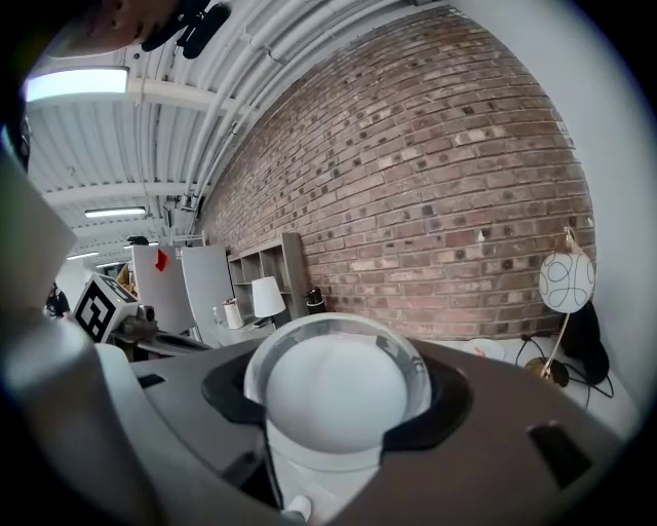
- For the log: distance between the point at column 433, row 214 and the point at column 433, row 201? [cm]
- 4.6 centimetres
- How far off is the point at column 413, row 181 from the point at column 380, row 236? [cm]
- 25.7 centimetres
- What is the distance between the camera and the point at column 389, row 129? [cm]
- 52.3 centimetres
